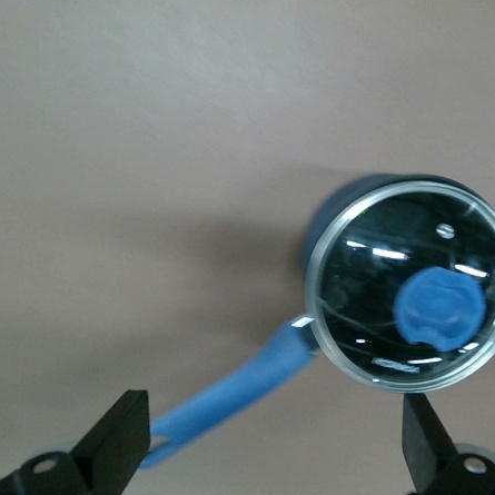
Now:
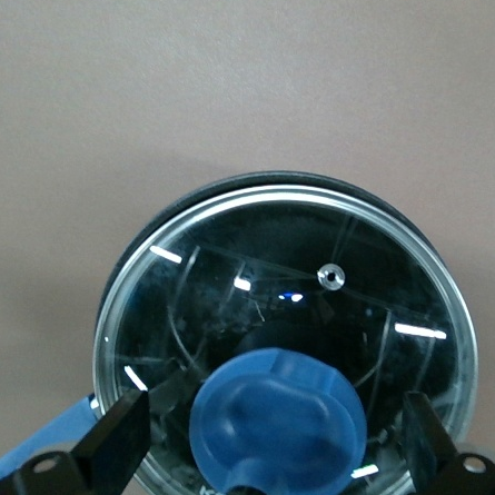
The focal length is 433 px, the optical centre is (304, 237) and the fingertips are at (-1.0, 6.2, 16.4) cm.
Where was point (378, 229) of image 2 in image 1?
[466, 203]
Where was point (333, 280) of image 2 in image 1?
[447, 233]
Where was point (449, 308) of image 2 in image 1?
out of view
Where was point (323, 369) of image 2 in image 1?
[457, 275]
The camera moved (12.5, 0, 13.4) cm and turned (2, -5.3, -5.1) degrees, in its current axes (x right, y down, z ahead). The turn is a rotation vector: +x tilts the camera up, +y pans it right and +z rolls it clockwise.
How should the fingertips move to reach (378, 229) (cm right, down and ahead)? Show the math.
Match in image 1: (466, 203)
Lens distortion: small
Without the rotation = (466, 203) rotated by (-2, 5.3, 5.1) degrees = (515, 234)
Shift in x = 515 − 378 = 137 px
Pixels from centre = 515 − 304 = 211 px
Depth = (focal length × move right − pixels from centre × move ahead) / shift = (433 × 12.5 − 211 × 13.4) / 137 = (5412.5 − 2827.4) / 137 = 2585.1 / 137 = 18.9 cm
Right of the camera = (x − centre x) × depth / focal length = (378 − 304) × 18.9 / 433 = 3.2 cm
Down from the camera = (y − centre y) × depth / focal length = (229 − 237) × 18.9 / 433 = -0.3 cm
Offset = (right, down, depth) − fingertips = (3.2, -0.3, 18.9) − (-1.0, 6.2, 16.4) = (4.2, -6.5, 2.5) cm
Is that point where the fingertips would close? no
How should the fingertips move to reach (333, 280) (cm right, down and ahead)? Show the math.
Match in image 1: (447, 233)
Lens distortion: small
Without the rotation = (447, 233) rotated by (-2, 5.3, 5.1) degrees = (492, 263)
Shift in x = 492 − 333 = 159 px
Pixels from centre = 492 − 304 = 188 px
Depth = (focal length × move right − pixels from centre × move ahead) / shift = (433 × 12.5 − 188 × 13.4) / 159 = (5412.5 − 2519.2) / 159 = 2893.3 / 159 = 18.2 cm
Right of the camera = (x − centre x) × depth / focal length = (333 − 304) × 18.2 / 433 = 1.2 cm
Down from the camera = (y − centre y) × depth / focal length = (280 − 237) × 18.2 / 433 = 1.8 cm
Offset = (right, down, depth) − fingertips = (1.2, 1.8, 18.2) − (-1.0, 6.2, 16.4) = (2.2, -4.4, 1.8) cm
Is that point where the fingertips would close? no
